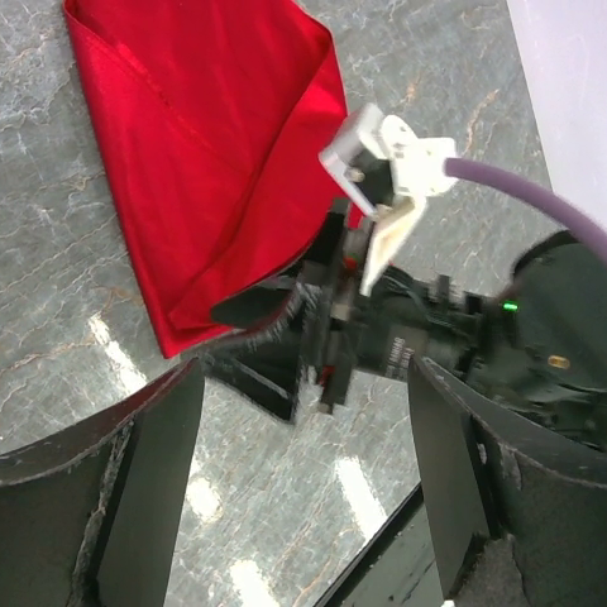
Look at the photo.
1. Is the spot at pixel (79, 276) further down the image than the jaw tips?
No.
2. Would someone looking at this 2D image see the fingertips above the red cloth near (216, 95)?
No.
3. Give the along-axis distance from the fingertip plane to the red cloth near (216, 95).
That'd be 10.9 inches.
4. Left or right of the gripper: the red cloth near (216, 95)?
Going by the photo, left.
